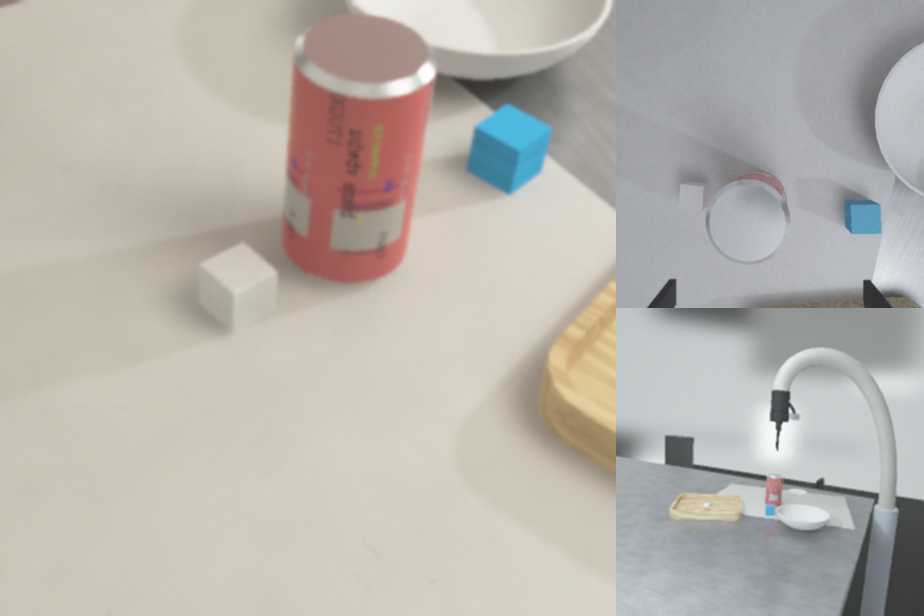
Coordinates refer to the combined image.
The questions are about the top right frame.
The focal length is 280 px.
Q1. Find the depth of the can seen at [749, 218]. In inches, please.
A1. roughly 8.5in

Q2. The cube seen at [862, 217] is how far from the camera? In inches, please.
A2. roughly 11.9in

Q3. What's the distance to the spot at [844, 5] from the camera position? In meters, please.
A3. roughly 0.335m

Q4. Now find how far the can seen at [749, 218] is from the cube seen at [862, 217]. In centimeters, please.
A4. roughly 14.5cm

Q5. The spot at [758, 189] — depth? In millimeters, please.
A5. roughly 215mm

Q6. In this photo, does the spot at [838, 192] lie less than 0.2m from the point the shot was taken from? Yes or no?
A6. no

